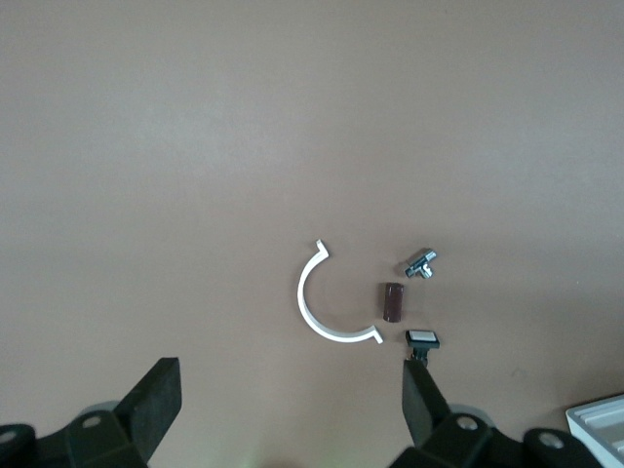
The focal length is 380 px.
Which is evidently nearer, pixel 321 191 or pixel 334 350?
pixel 321 191

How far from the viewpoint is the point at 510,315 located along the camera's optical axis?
638 millimetres

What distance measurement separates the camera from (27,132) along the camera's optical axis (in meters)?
0.616

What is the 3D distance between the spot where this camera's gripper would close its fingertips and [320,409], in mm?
567

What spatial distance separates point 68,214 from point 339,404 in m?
0.573

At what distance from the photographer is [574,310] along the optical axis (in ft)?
2.079

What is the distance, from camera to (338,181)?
614 millimetres

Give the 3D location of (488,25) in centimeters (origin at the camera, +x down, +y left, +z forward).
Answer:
(-32.4, -26.5, 57.0)

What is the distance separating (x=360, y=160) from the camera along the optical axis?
23.91 inches

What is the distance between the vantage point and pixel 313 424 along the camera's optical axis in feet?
2.230

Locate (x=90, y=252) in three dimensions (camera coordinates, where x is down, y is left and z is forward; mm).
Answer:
(24, 386, 644)

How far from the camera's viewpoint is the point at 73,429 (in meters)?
0.113

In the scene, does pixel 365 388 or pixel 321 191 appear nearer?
pixel 321 191

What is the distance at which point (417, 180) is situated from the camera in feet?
1.999

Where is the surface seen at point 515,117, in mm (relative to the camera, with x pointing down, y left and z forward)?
(-190, -315, 589)

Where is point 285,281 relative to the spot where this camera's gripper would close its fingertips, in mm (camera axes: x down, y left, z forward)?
(11, 40, 477)

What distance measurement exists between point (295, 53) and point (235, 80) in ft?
0.341

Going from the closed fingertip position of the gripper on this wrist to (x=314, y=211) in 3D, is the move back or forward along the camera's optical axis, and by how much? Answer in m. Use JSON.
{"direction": "forward", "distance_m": 0.458}

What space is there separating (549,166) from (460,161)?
142 mm

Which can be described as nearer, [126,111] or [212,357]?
[126,111]

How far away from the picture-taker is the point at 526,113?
58.8 centimetres

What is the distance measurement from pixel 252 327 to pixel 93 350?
29.2 centimetres

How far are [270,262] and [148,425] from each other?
0.514 m

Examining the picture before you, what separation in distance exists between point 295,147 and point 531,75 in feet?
1.254

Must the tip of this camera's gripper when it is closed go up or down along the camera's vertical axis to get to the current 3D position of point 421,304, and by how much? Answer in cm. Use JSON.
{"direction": "down", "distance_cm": 5.0}
